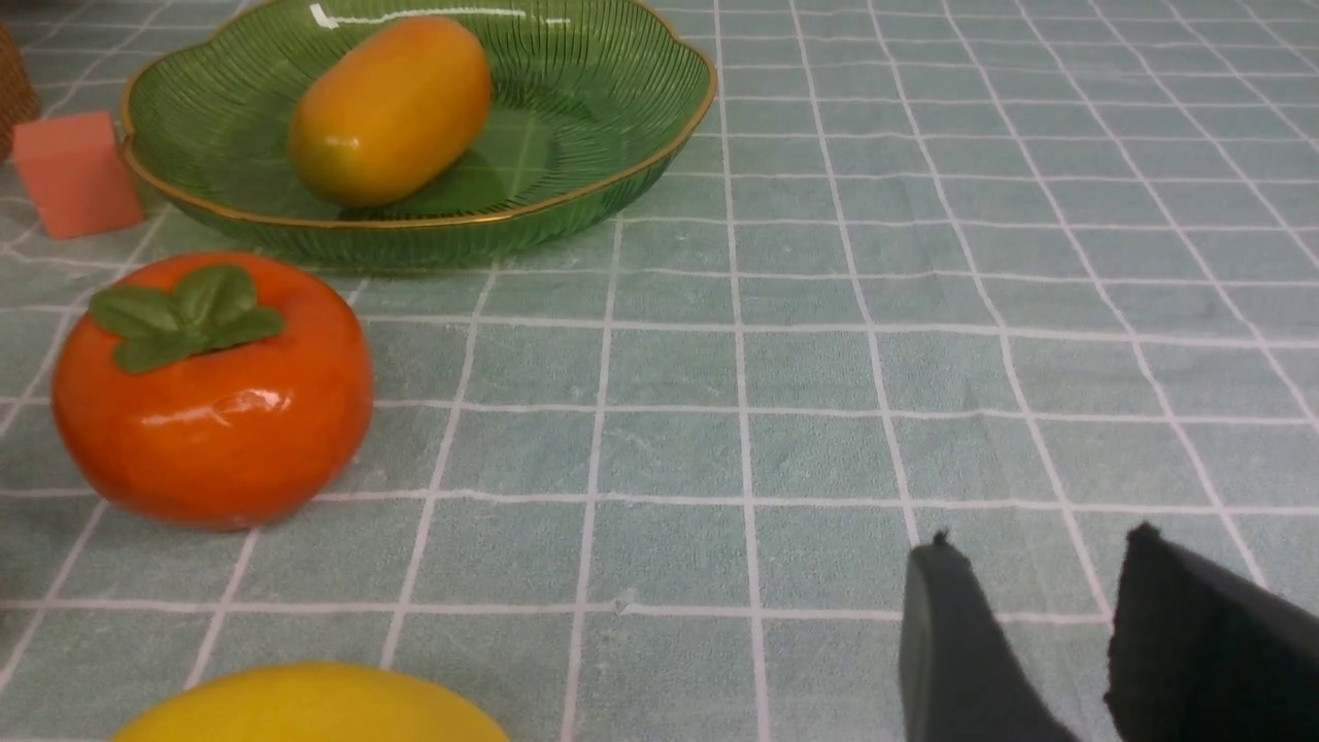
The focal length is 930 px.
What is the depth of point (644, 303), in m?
0.360
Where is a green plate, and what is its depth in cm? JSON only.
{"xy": [602, 80], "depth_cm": 47.4}
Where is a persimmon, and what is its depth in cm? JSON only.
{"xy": [212, 390], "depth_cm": 23.7}
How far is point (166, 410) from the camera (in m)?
0.233
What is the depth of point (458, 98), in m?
0.388
